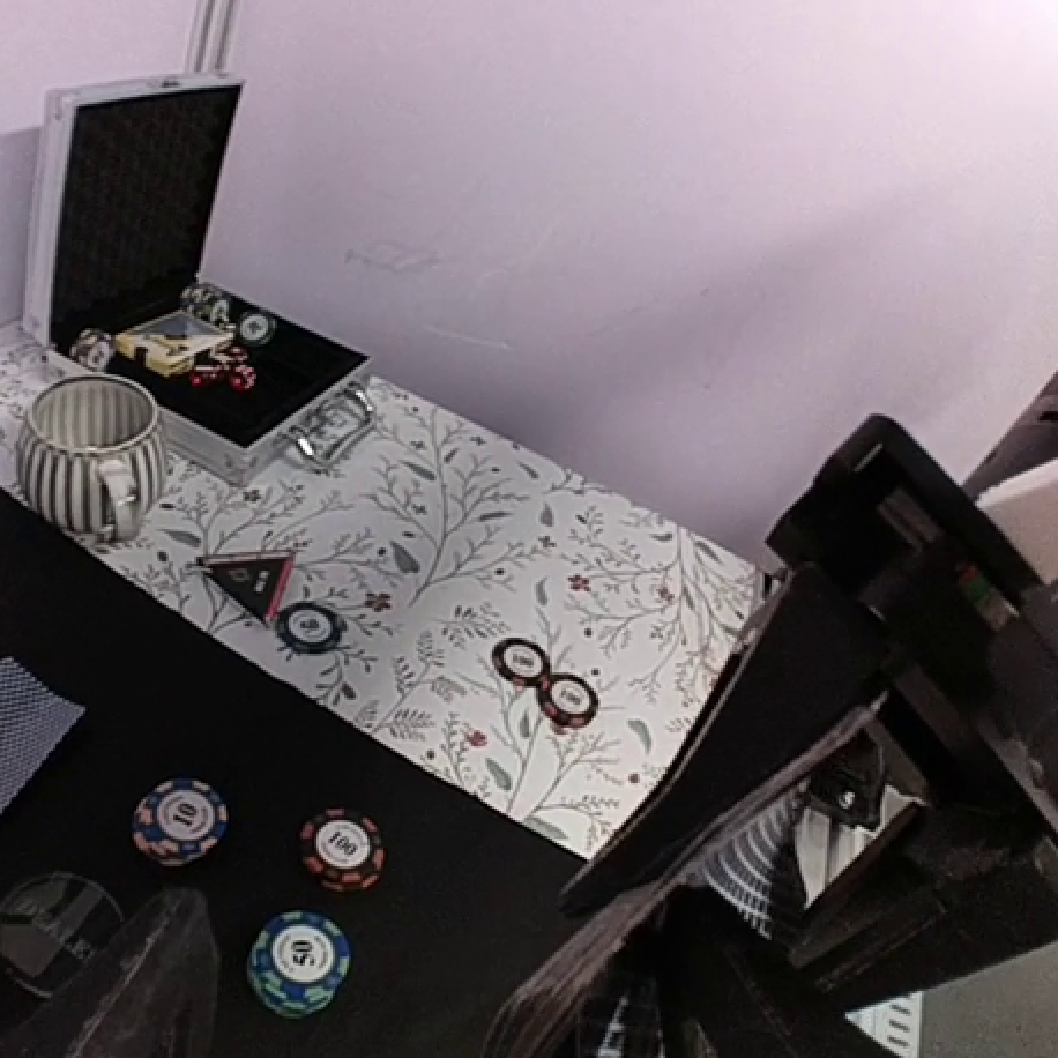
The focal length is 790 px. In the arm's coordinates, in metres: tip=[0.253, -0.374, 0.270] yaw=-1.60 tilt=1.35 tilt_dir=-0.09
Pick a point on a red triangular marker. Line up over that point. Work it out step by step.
Red triangular marker: pixel (252, 578)
Spot straight below the gripper: below the picture
Offset right in the picture ≈ -0.050 m
Offset up in the picture ≈ 0.327 m
Picture right, in the arm's axes = (cos(yaw), sin(yaw)) = (cos(-1.60), sin(-1.60)) = (-0.029, -1.000)
Picture up, in the arm's axes = (-sin(yaw), cos(yaw)) = (1.000, -0.029)
Move = offset right × picture right + offset up × picture up = -0.050 × (-0.029, -1.000) + 0.327 × (1.000, -0.029) = (0.328, 0.041) m
Target = tip + move = (0.253, -0.374) + (0.328, 0.041) = (0.581, -0.333) m
Distance to move = √(0.328² + 0.041²) = 0.331 m
Lined up already (within 0.02 m)? 0.331 ≥ 0.02, so no
